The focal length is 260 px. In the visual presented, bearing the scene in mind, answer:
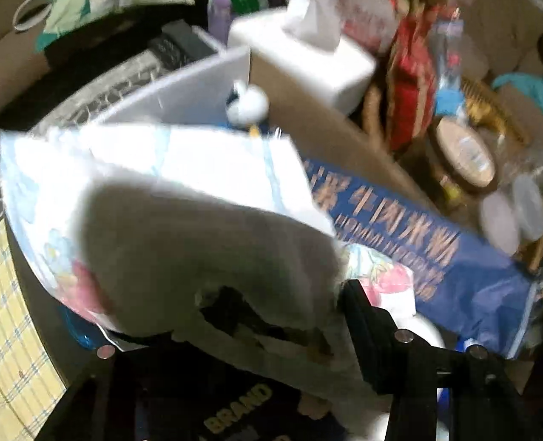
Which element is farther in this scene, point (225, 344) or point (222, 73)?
point (222, 73)

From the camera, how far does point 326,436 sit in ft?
0.351

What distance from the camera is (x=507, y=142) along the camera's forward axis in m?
0.260

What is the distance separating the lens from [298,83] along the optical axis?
19.2cm

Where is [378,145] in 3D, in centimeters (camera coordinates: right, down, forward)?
(10.2, -7.2, 23.0)

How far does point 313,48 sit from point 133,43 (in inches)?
27.69

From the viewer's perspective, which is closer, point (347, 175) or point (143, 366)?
point (143, 366)

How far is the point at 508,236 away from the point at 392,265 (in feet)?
0.679

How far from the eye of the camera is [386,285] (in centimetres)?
11.9

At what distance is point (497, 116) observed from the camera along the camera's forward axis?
1.079ft

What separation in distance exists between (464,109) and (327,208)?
0.362m

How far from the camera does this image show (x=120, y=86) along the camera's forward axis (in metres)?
0.308

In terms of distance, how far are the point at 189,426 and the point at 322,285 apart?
10.6 centimetres

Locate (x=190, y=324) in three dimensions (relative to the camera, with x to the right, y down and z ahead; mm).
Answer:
(-42, 52, 122)

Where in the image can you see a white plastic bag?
[174,209]

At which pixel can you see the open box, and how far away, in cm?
[191, 86], 19.1 cm

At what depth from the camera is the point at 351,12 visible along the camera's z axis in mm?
226

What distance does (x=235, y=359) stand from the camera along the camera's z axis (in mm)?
119

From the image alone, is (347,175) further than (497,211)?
No
